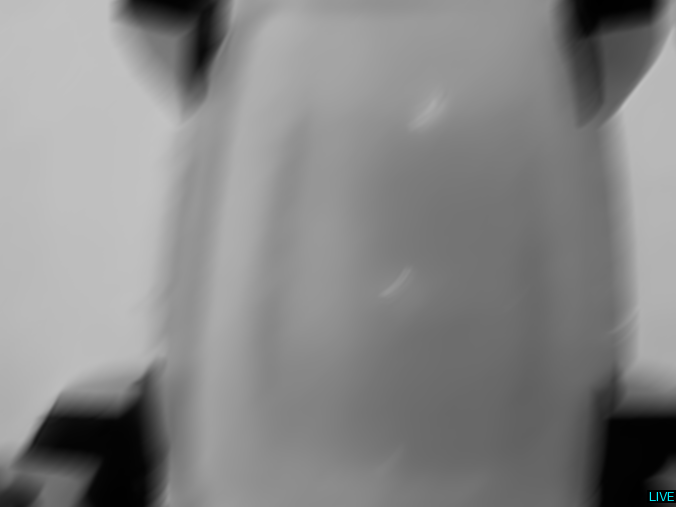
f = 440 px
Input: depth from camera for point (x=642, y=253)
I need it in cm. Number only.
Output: 14.3
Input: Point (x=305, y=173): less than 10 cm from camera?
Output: no
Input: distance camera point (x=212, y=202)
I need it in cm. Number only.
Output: 16.4
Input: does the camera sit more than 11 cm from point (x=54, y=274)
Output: yes
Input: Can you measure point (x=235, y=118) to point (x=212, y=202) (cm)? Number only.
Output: 3.5
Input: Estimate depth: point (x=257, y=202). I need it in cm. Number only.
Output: 16.0
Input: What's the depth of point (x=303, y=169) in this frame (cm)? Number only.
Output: 15.8
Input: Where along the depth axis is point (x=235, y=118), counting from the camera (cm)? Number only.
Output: 16.6
